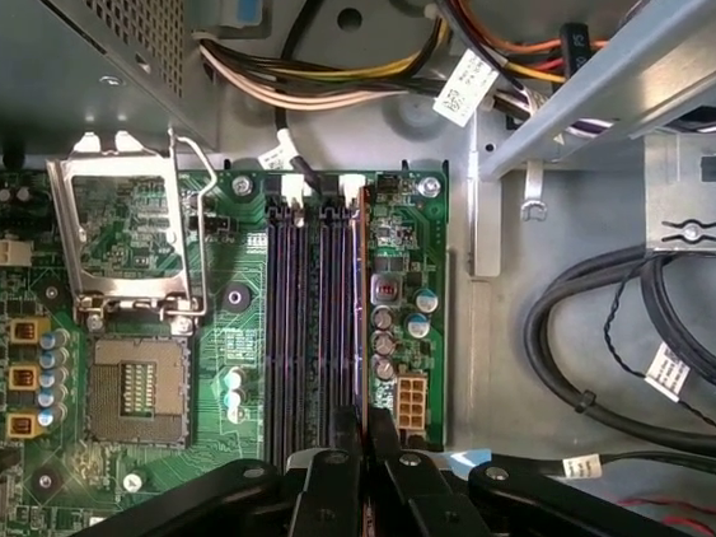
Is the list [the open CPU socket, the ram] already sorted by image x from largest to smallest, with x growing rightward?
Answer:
No
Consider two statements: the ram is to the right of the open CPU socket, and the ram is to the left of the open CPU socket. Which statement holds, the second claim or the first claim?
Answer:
The first claim
